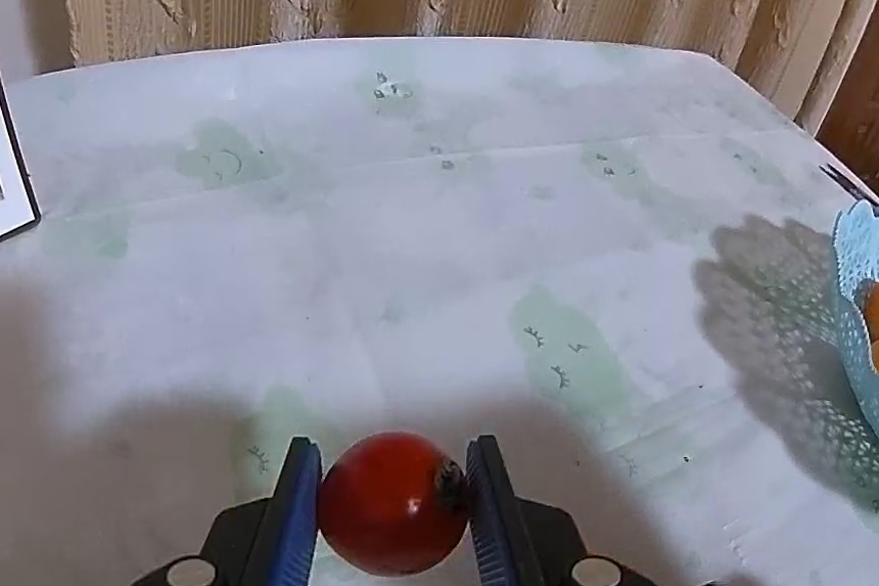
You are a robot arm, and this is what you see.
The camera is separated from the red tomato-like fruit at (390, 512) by 11 centimeters.
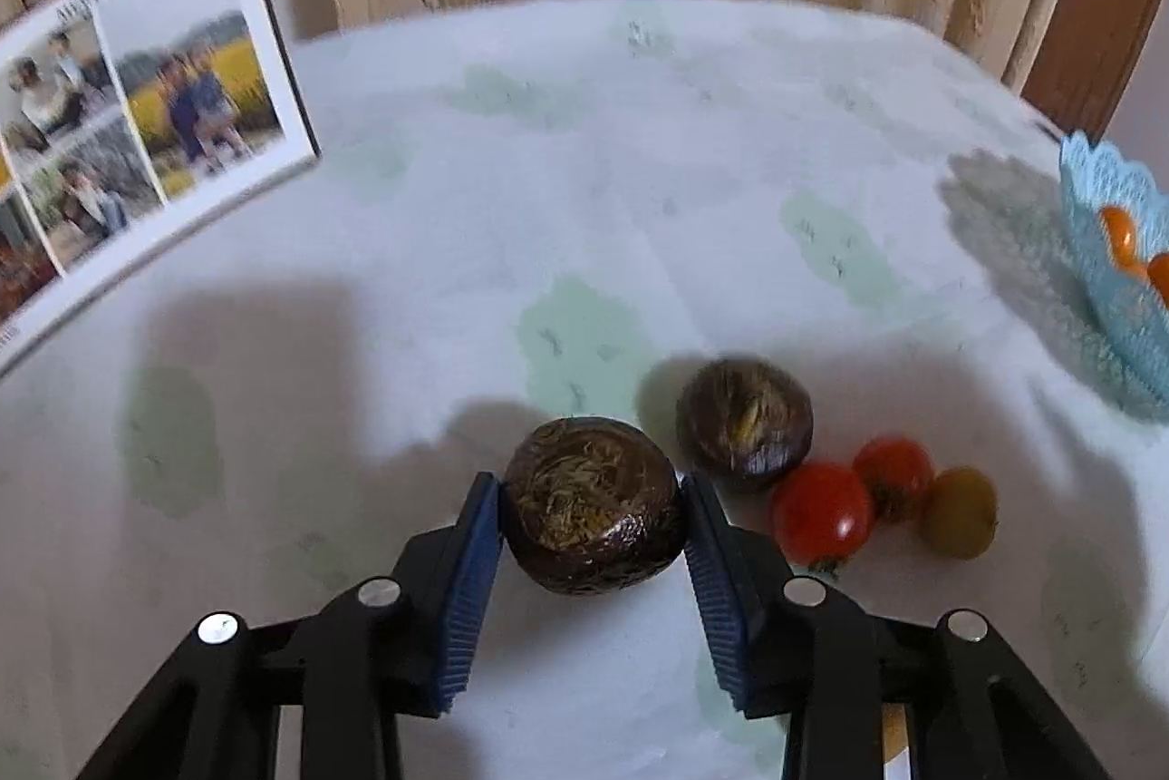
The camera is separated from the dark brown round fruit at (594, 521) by 10 centimeters.
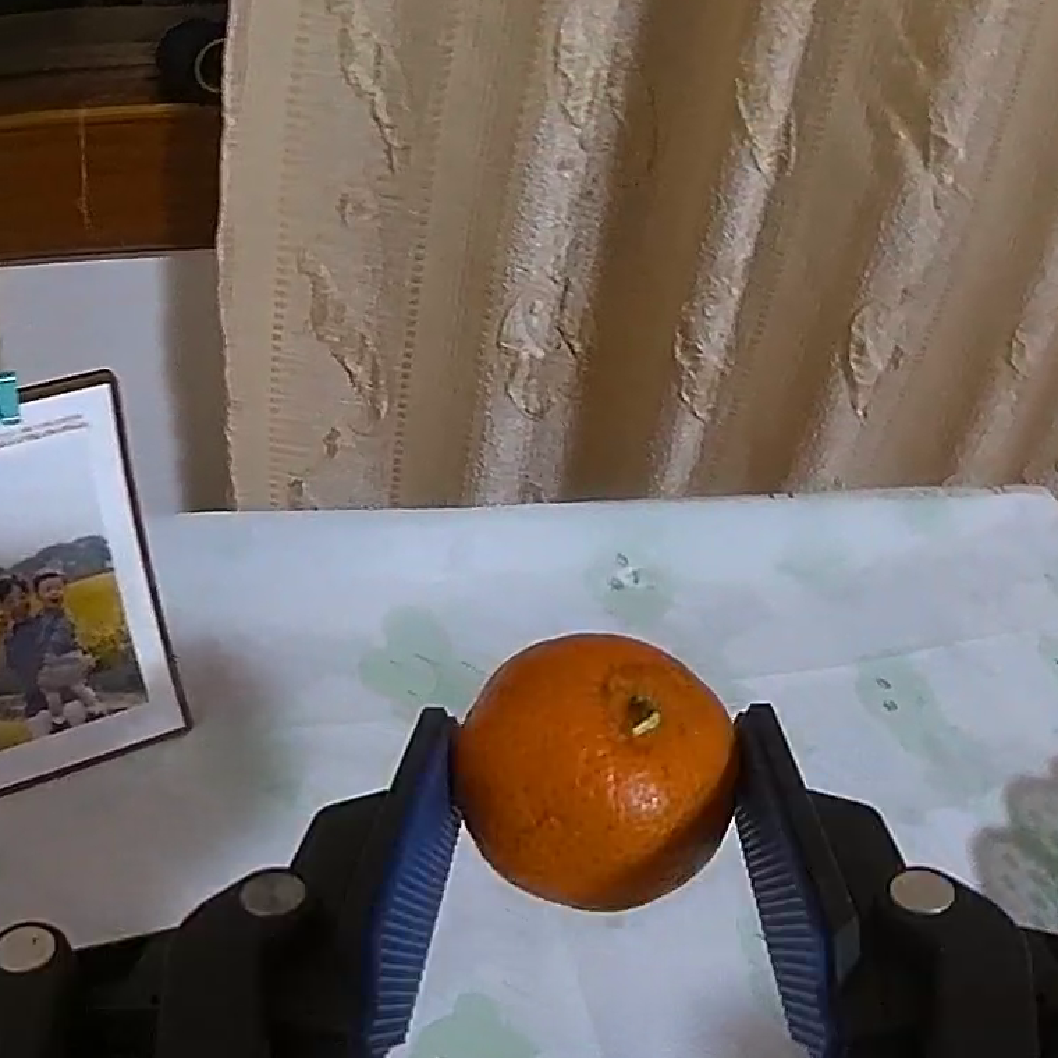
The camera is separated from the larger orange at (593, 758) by 10 centimeters.
